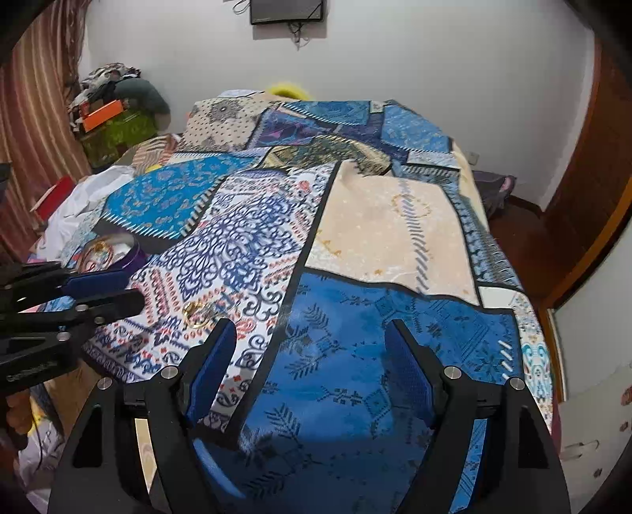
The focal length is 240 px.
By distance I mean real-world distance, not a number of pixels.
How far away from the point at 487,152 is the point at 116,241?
1.89 m

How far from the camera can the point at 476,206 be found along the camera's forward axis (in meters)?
0.43

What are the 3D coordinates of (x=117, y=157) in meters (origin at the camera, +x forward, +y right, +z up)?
(1.106, -1.228, 0.673)

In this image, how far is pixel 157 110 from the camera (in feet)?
4.04

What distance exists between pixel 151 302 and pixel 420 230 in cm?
26.5

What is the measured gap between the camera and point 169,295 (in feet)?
0.56

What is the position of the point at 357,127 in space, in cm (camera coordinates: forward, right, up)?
(60.6, 14.1, 38.0)

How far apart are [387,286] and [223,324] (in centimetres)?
12.6

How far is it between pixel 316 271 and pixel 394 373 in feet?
0.31

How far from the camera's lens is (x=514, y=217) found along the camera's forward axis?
1322 millimetres

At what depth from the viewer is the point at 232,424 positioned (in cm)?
9.5

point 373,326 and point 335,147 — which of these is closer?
point 373,326

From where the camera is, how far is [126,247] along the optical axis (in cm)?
23.1

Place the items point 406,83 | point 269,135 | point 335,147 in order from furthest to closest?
1. point 406,83
2. point 269,135
3. point 335,147

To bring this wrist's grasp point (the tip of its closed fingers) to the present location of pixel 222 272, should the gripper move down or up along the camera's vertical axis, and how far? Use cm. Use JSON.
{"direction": "up", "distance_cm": 2.8}

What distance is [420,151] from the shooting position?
1.707 feet

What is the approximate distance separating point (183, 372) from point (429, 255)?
0.22 m

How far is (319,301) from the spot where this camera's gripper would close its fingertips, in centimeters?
3.9

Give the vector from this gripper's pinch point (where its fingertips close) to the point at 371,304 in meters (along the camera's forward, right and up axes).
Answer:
(0.038, 0.044, 0.006)

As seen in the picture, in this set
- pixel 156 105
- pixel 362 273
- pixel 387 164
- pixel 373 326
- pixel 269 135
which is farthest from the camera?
pixel 156 105

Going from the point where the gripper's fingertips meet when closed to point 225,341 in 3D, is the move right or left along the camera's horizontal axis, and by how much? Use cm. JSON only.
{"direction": "left", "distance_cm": 3.7}

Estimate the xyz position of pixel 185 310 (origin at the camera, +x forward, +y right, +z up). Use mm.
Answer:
(163, -91, -36)

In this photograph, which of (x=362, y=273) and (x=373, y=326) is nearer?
(x=373, y=326)

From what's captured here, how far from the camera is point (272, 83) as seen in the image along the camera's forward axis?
116.3 cm

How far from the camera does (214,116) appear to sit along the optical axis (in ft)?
1.80

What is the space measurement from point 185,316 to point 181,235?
0.15m

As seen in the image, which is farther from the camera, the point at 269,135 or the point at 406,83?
the point at 406,83
